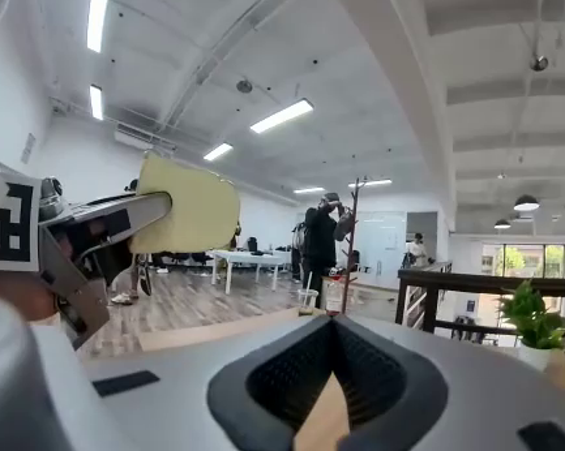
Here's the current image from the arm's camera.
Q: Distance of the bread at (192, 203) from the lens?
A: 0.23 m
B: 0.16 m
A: A
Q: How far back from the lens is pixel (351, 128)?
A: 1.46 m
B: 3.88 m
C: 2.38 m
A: B
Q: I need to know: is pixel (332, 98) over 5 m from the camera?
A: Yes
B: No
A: B
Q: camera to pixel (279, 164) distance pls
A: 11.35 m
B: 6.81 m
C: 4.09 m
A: B
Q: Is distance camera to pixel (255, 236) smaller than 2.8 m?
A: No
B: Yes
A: A
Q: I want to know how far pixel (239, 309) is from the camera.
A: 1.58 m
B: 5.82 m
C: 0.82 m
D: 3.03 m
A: D
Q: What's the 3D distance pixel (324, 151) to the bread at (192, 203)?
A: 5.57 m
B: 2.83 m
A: A
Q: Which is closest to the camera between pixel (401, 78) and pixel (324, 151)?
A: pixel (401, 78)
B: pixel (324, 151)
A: A
